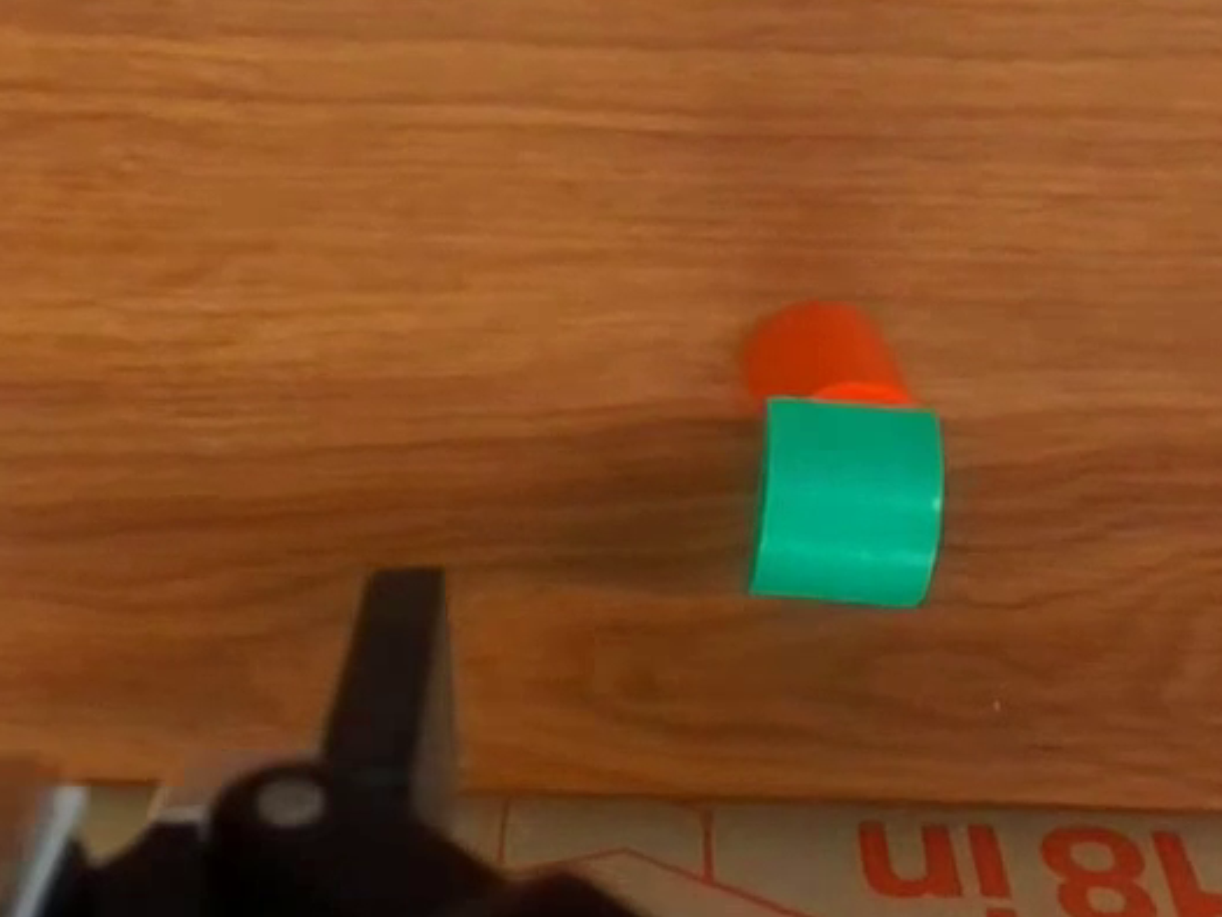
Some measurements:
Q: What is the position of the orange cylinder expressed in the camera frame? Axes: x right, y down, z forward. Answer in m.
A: [0.036, -0.015, 0.324]
